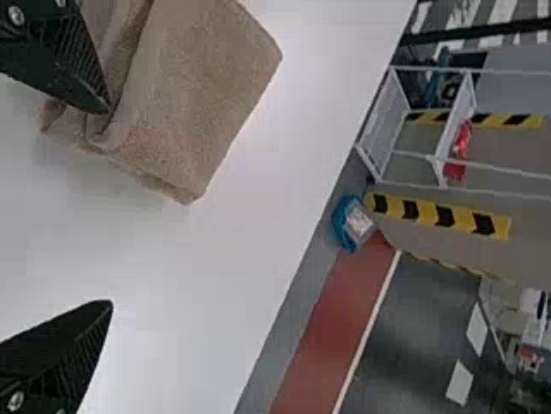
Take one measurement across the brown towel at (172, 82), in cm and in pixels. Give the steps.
Actual span ≈ 12.7 cm
Edge pixels: (100, 43), (243, 121)
Apparent span = √((243 − 100)² + (121 − 43)²) = 163 px
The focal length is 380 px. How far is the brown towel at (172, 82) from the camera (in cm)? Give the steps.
Distance = focal length × actual span / apparent span = 380 × 12.7 / 163 = 29.6 cm
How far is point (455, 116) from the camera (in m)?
1.91
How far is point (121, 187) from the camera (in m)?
0.31
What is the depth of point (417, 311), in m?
3.76
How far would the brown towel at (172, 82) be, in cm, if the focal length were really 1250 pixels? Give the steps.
Distance = focal length × actual span / apparent span = 1250 × 12.7 / 163 = 97.4 cm
